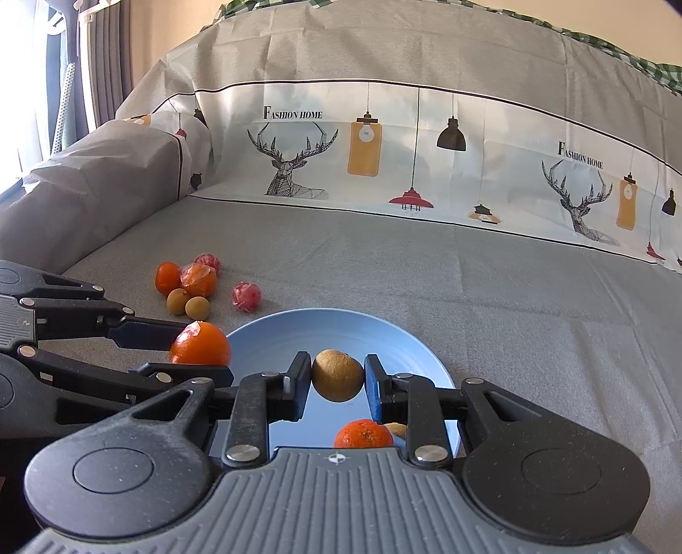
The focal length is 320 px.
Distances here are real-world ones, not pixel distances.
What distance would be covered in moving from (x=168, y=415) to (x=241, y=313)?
0.255m

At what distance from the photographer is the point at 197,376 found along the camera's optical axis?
14.6 centimetres

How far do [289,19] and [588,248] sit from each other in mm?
752

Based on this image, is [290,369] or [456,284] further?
[456,284]

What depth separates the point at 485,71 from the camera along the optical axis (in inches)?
18.44

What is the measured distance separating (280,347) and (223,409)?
19.1 cm

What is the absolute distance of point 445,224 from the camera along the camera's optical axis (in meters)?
0.492

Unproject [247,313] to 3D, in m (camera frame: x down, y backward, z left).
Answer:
(0.028, -0.323, 0.093)

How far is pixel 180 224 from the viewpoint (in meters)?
0.482

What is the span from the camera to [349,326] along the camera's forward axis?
282 millimetres

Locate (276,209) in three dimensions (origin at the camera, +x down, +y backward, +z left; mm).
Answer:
(-130, -527, 104)

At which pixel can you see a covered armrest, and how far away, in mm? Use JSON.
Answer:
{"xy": [85, 188], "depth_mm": 328}

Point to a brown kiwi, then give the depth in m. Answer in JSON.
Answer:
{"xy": [338, 374], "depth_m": 0.133}

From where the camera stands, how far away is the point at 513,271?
38.9 cm

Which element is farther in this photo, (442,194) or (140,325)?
(442,194)

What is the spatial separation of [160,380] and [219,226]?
0.397 m

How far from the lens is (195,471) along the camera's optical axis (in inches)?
1.88

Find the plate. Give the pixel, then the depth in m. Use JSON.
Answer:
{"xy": [273, 341], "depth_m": 0.273}

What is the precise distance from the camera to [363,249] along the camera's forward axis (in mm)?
428

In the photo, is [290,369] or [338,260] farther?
[338,260]
